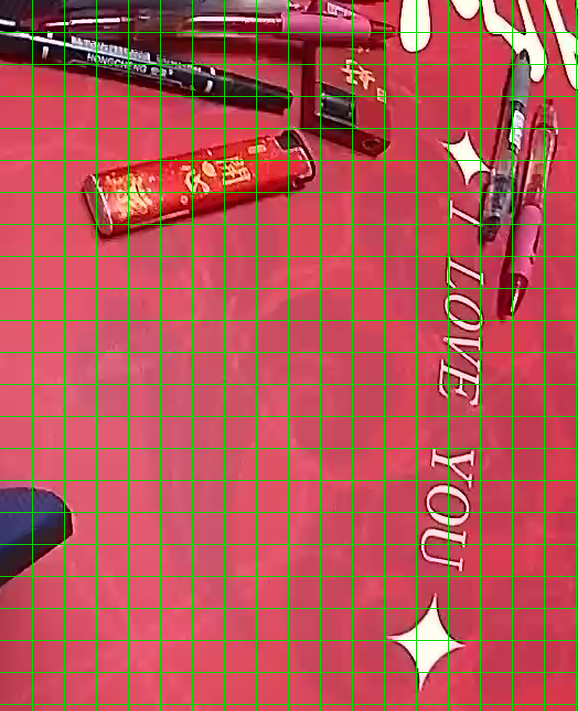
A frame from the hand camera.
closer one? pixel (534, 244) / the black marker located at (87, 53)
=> black marker located at (87, 53)
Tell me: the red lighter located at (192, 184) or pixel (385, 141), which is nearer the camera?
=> red lighter located at (192, 184)
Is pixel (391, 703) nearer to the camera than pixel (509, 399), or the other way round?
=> pixel (391, 703)
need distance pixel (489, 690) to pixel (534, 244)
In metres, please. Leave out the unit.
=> 0.173
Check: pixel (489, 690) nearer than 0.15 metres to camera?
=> nope
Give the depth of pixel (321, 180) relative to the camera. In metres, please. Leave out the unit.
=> 0.235
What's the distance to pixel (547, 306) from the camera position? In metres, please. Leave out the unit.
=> 0.273
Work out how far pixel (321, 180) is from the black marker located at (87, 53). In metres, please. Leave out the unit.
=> 0.093
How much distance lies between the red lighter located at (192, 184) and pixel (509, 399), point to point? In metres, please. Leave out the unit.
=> 0.140
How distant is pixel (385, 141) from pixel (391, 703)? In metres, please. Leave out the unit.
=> 0.195
